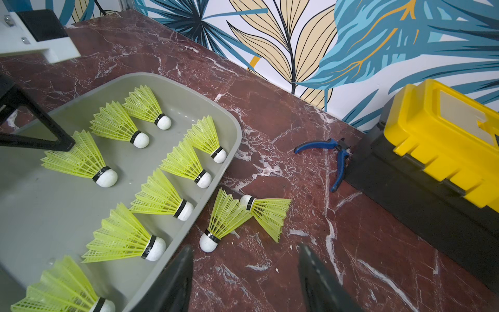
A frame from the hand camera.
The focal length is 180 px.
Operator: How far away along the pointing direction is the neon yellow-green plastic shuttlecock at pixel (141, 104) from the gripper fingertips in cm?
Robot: 26.1
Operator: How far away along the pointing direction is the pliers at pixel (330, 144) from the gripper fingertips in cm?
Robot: 31.1
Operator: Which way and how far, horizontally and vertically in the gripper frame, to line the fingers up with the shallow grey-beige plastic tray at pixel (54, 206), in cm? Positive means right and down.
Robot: -26.9, +8.3
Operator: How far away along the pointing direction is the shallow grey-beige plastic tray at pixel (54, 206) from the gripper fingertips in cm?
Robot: 12.4
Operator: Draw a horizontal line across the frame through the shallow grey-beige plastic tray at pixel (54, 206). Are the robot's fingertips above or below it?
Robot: below
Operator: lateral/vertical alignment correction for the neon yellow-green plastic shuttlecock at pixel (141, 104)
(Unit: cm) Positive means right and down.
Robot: -19.4, -2.0
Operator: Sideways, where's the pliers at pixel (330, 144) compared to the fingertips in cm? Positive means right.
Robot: +19.4
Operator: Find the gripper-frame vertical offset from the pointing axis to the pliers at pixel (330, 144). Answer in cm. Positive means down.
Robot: +7.5
